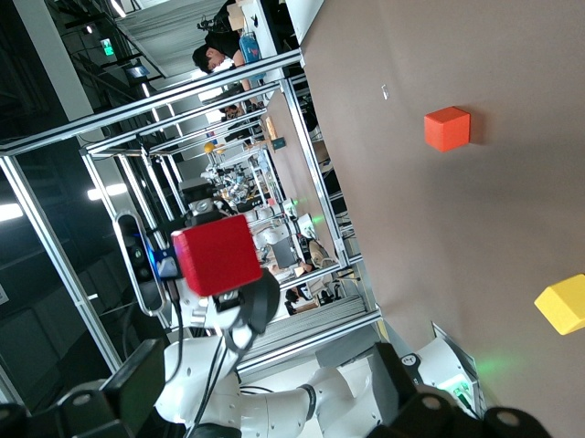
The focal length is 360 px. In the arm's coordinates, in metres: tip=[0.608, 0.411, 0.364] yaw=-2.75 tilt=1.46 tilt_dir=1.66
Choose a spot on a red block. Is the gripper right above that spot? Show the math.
Red block: pixel (217, 255)
Spot straight below the gripper: right of the picture
Error right in the picture ~ -0.069 m
Error up in the picture ~ -0.104 m
Picture right, in the arm's axes = (cos(yaw), sin(yaw)) = (cos(-2.75), sin(-2.75)) = (-0.924, -0.382)
Picture up, in the arm's axes = (-sin(yaw), cos(yaw)) = (0.382, -0.924)
Move = error right * picture right + error up * picture up = -0.069 * (-0.924, -0.382) + (-0.104) * (0.382, -0.924) = (0.024, 0.122) m
New position = tip + move = (0.608, 0.411) + (0.024, 0.122) = (0.632, 0.533) m
Distance to move = sqrt(0.024**2 + 0.122**2) = 0.124 m
Lined up (within 0.02 m)? 0.124 >= 0.02, so no
